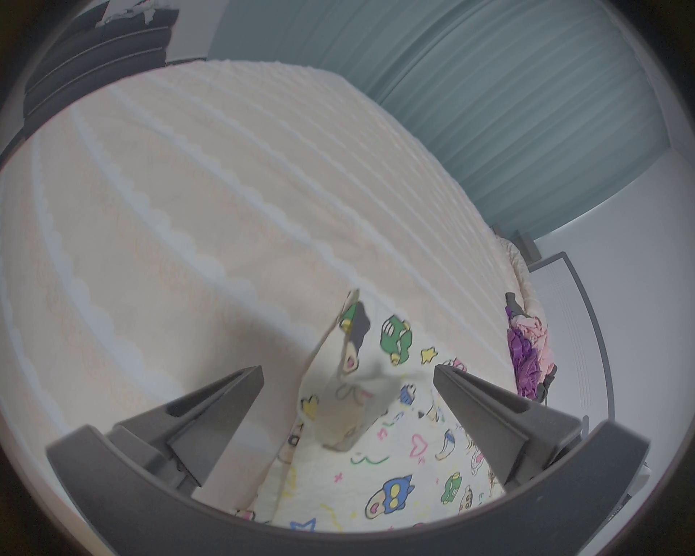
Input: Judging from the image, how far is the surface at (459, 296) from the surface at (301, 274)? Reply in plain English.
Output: Just about 30.0 centimeters.
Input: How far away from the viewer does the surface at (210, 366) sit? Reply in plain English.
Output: Looks like 9.3 centimeters.
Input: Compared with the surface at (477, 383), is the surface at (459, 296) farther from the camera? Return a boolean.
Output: true
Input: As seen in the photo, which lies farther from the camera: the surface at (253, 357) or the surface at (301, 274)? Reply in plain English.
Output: The surface at (301, 274) sits farther back.
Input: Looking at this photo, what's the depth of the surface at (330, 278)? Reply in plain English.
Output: Looks like 17.1 centimeters.
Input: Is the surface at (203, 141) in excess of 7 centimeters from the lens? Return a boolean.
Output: true
